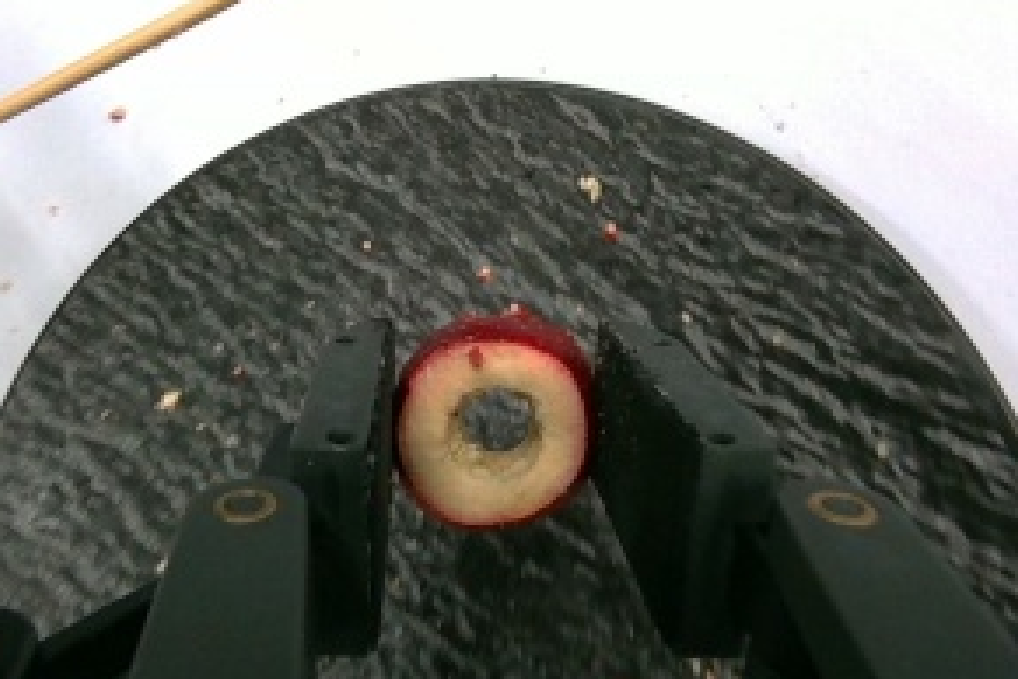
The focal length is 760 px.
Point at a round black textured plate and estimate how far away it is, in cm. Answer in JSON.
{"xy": [341, 225], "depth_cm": 17.2}
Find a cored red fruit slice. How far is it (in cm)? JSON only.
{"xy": [495, 365], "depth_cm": 9.0}
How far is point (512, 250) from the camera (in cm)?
16.5
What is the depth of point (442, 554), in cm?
15.6
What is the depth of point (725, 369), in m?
0.151
